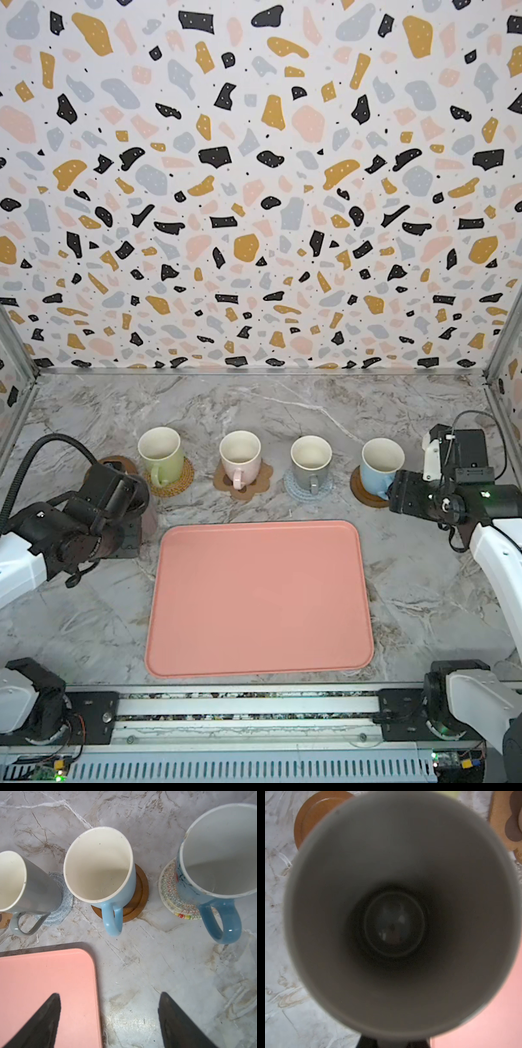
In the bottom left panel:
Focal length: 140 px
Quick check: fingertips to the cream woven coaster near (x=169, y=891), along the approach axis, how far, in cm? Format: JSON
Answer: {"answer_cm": 16.9}
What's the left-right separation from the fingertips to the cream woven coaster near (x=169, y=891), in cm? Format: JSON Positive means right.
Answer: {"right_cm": 10.2}
